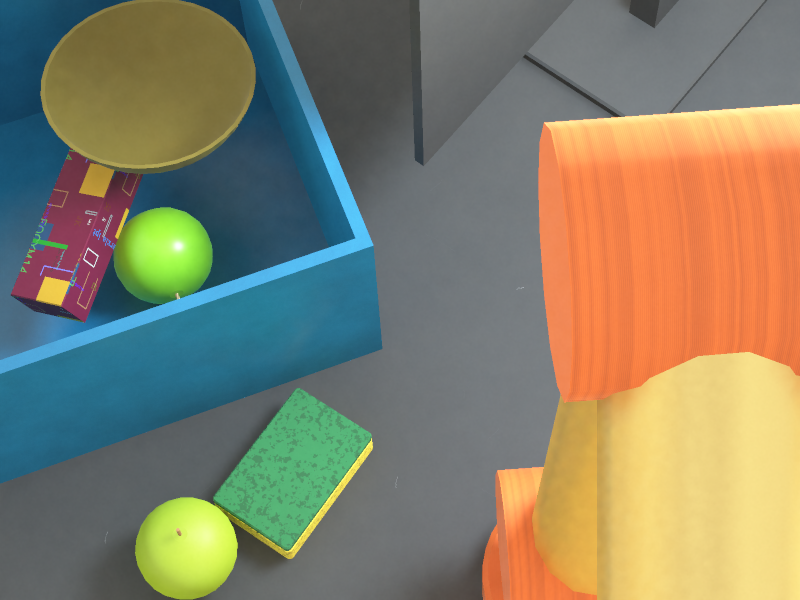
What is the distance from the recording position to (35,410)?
1.16 meters

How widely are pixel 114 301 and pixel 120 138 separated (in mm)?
137

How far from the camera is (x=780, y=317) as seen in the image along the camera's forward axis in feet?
1.93

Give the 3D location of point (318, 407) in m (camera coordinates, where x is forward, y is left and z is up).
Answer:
(1.233, 0.059, -0.077)

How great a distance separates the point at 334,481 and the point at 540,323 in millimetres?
202

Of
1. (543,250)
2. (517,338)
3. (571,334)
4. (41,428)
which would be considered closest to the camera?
(571,334)

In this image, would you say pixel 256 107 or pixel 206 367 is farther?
pixel 256 107

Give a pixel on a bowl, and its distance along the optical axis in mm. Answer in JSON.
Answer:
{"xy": [148, 85], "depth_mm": 1254}

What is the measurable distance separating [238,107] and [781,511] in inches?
27.12

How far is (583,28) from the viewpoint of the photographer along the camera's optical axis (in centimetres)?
138.5

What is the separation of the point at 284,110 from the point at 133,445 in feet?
0.90

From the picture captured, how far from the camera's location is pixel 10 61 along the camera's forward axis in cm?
130.1

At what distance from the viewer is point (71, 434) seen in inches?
47.75

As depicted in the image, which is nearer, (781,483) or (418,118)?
(781,483)

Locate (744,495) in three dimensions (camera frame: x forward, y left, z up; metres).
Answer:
(0.603, -0.121, -0.069)

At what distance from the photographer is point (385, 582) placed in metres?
1.20

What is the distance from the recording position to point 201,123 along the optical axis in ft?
4.05

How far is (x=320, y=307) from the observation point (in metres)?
1.18
